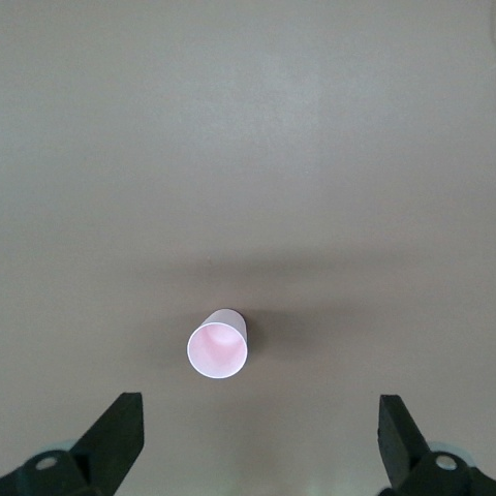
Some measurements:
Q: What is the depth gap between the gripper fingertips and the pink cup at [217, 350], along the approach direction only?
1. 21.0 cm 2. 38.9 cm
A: 2.
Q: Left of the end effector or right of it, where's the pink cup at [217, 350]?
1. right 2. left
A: 2.
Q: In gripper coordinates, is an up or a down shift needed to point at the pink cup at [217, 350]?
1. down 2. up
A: 1.
